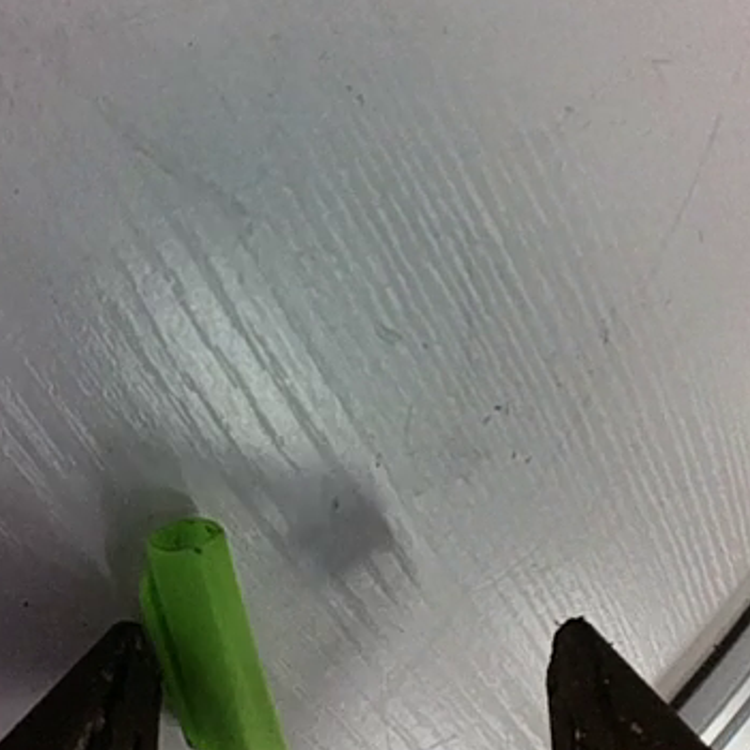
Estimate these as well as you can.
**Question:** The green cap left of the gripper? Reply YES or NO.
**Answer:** YES

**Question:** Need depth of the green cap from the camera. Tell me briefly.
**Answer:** The distance from the camera to the green cap is 8.8 centimeters.

